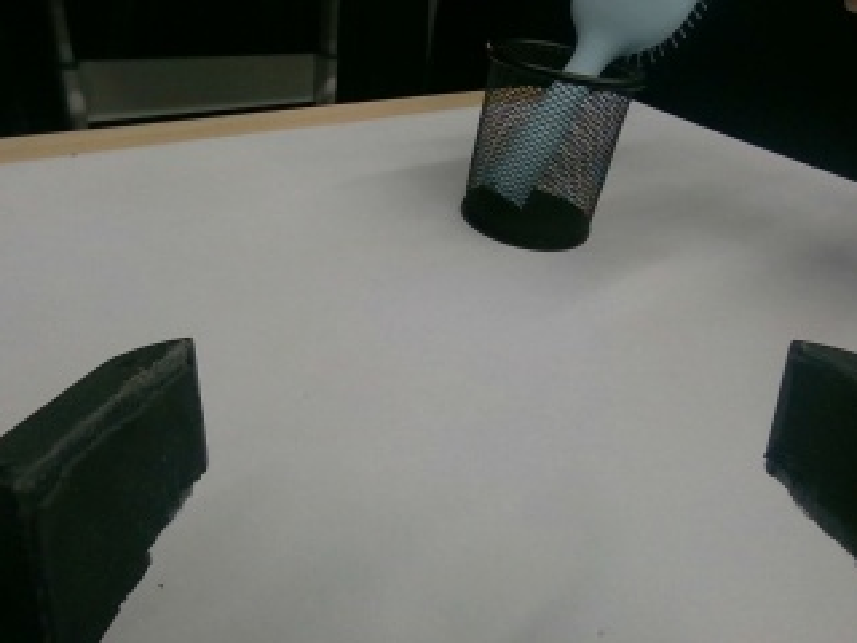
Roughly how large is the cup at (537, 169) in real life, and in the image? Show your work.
Actual span ≈ 12.6 cm
Opposite edges: (517, 246), (570, 49)
Apparent span = √((570 - 517)² + (246 - 49)²) = 204 px
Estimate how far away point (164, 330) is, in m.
0.235
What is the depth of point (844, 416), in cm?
7.2
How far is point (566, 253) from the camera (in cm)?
34.5
